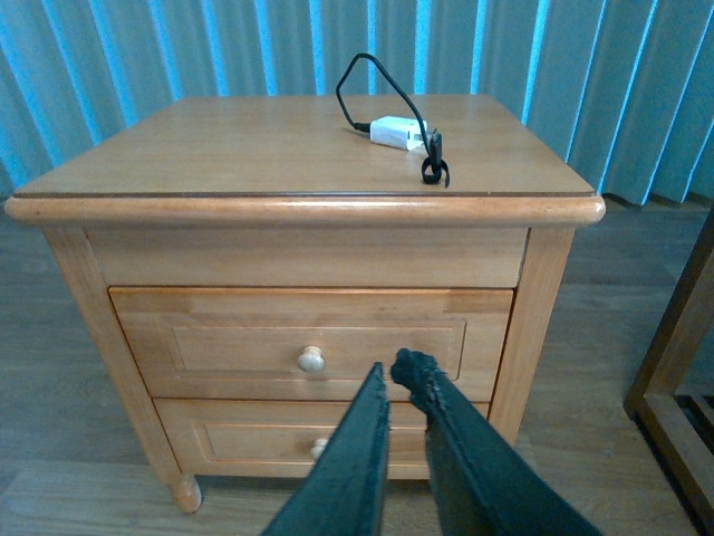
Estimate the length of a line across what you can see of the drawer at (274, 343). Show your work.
Physical size ≈ 37.5 cm
Opposite edges: (128, 343), (501, 345)
Apparent size = √((501 - 128)² + (345 - 343)²) = 373 px
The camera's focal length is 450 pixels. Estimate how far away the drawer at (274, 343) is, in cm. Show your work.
Distance = focal length · physical size / apparent size = 450 · 37.5 / 373 = 45.2 cm
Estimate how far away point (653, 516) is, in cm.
62.6
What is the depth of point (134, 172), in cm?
40.4
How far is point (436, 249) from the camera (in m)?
0.381
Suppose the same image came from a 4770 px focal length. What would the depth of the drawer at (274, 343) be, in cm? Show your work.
Distance = focal length · physical size / apparent size = 4770 · 37.5 / 373 = 479.6 cm
